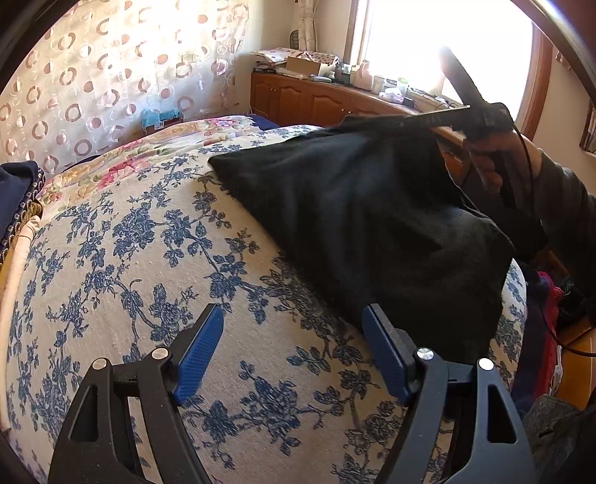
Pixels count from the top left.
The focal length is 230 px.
What is the distance between the camera and the blue-flowered cover seen at (148, 260)?
Answer:
15.9 cm
Which has more distance from the camera: the point at (119, 125) or the black garment seen at (372, 216)?
Answer:
the point at (119, 125)
The point at (243, 94) — depth?
Answer:
165.0 cm
nearer the camera? the point at (256, 139) or the point at (149, 362)
Answer:
the point at (149, 362)
How far back from the lens is the point at (179, 315)?
Answer:
13.6 cm
Work out how far the point at (240, 370) is from the camera's viewpoint.
Answer:
11.9 cm
